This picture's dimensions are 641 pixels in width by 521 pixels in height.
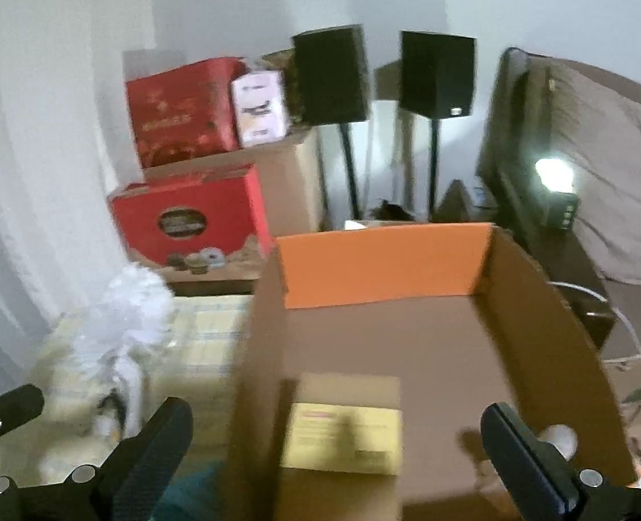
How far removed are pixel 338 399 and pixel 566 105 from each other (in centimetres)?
84.4

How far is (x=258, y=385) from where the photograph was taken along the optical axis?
247 millimetres

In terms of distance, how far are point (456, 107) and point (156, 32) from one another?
0.818 meters

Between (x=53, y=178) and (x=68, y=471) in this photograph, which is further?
(x=53, y=178)

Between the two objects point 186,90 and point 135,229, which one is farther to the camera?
point 135,229

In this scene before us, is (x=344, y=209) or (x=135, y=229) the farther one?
(x=344, y=209)

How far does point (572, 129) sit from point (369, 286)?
2.249 ft

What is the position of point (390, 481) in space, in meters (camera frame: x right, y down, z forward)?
(0.041, 0.130, 0.174)

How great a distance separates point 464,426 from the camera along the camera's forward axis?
251 millimetres

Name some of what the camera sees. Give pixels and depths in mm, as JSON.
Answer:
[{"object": "shuttlecock", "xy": [562, 437], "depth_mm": 155}, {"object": "white fluffy duster", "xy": [136, 309], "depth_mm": 317}, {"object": "open orange cardboard box", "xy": [386, 264], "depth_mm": 367}, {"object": "yellow label", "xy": [344, 445], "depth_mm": 196}]

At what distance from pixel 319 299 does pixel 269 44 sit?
33.24 inches

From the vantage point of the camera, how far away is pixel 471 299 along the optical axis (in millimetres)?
377

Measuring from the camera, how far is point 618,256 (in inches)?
23.90

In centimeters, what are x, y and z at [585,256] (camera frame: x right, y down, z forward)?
(43.9, -2.0, 46.2)

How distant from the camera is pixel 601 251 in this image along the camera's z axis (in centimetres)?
61.6

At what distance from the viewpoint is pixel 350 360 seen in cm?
32.7

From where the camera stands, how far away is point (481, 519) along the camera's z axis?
7.17 inches

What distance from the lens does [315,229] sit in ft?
2.725
